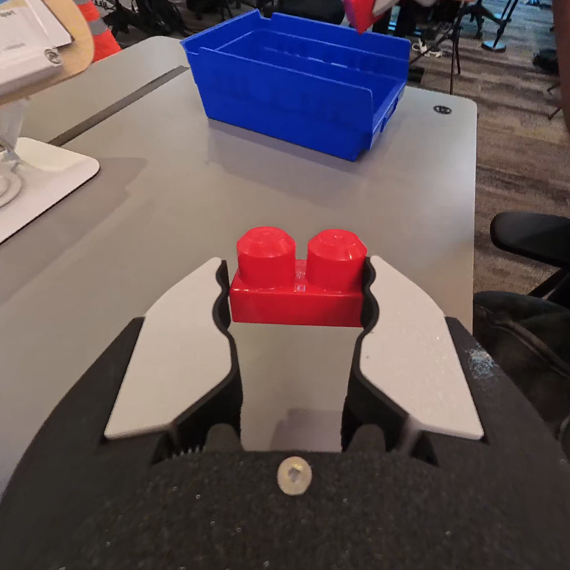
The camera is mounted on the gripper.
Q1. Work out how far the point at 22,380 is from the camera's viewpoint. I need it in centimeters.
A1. Roughly 23.9 centimeters.

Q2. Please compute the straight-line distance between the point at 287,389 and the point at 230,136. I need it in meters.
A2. Roughly 0.396 meters.

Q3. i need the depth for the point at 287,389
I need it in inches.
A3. Roughly 9.2 inches.

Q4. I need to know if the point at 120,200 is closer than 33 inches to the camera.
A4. Yep.

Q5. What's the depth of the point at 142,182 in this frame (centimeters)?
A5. Roughly 38.0 centimeters.

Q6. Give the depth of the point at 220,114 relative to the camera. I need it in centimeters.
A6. Roughly 45.9 centimeters.

